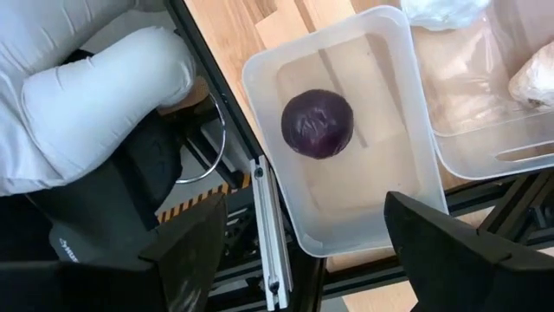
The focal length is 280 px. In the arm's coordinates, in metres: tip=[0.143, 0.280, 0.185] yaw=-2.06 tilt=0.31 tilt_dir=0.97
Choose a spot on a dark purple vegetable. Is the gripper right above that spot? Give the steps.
Dark purple vegetable: at (318, 115)
Where the gripper would land: (342, 128)
Offset right in the picture ≈ -0.021 m
Offset up in the picture ≈ 0.010 m
Picture right, in the arm's axes = (cos(yaw), sin(yaw)) = (cos(-2.06), sin(-2.06)) = (-0.470, -0.883)
Picture up, in the arm's axes = (-sin(yaw), cos(yaw)) = (0.883, -0.470)
Move = offset right · picture right + offset up · picture up = -0.021 · (-0.470, -0.883) + 0.010 · (0.883, -0.470) = (0.019, 0.014) m
New position = tip + move = (0.143, 0.280) + (0.019, 0.014) = (0.162, 0.294) m
Distance to move = √(0.019² + 0.014²) = 0.024 m
Lined up (within 0.02 m)? 0.024 ≥ 0.02, so no
